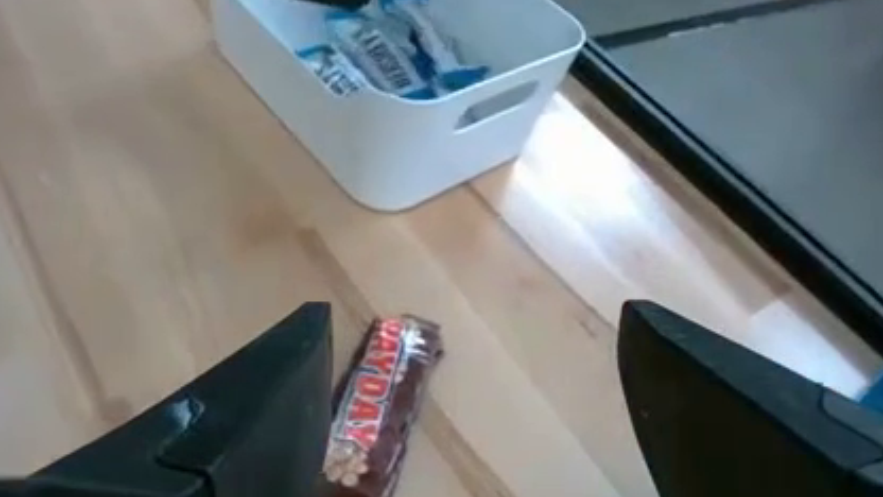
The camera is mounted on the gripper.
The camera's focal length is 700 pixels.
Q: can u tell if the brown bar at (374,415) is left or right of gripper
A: left
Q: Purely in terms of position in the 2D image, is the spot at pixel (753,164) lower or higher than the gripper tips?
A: higher
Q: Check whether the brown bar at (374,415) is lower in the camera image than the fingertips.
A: yes
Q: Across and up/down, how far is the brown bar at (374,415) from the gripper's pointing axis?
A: left: 3.1 cm, then down: 10.2 cm
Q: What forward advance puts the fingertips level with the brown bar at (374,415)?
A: 12.0 cm
